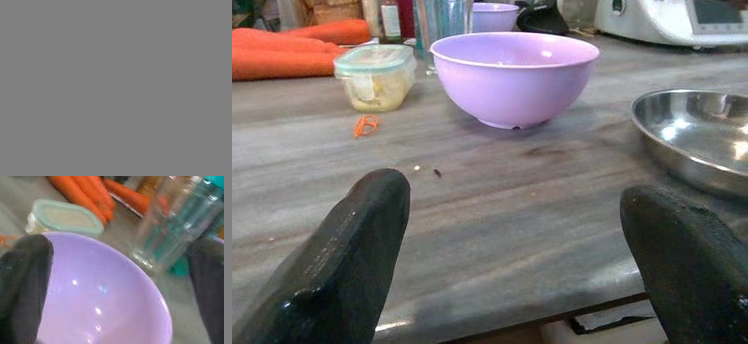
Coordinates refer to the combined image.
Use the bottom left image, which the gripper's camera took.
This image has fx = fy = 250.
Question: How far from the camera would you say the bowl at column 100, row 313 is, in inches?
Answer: 9.6

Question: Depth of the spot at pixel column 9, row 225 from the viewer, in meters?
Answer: 0.302

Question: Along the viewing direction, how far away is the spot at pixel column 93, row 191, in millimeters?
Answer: 449

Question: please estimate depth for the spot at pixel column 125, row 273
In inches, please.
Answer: 9.8

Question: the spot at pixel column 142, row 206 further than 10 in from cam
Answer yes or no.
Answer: Yes

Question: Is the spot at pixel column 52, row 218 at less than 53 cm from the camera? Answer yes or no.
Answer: Yes

